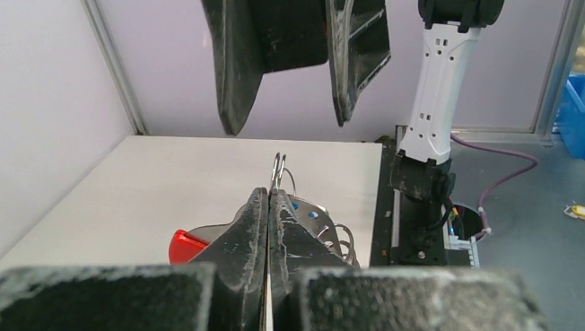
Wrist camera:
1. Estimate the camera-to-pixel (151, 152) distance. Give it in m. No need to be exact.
0.99m
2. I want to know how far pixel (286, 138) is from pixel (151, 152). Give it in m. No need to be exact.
0.36m
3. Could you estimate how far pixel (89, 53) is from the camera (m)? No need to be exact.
0.93m
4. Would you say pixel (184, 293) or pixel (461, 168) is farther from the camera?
pixel (461, 168)
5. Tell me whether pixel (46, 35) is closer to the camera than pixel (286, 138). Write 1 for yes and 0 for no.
1
